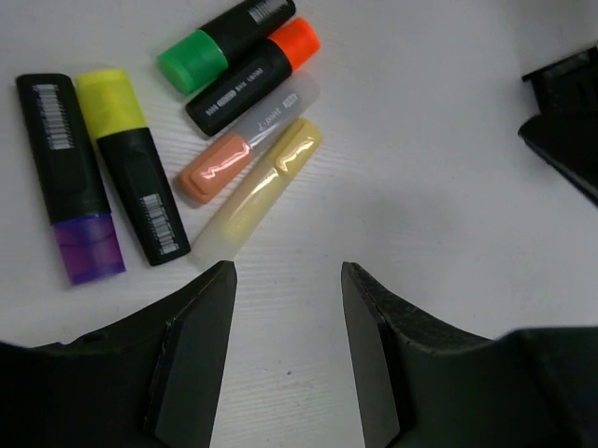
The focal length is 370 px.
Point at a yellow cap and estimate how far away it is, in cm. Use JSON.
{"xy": [110, 107], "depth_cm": 18.6}
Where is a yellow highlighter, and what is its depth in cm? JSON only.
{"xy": [227, 232], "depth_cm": 21.5}
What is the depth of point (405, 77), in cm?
31.2
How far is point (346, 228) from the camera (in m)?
0.273
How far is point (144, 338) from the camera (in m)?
0.073
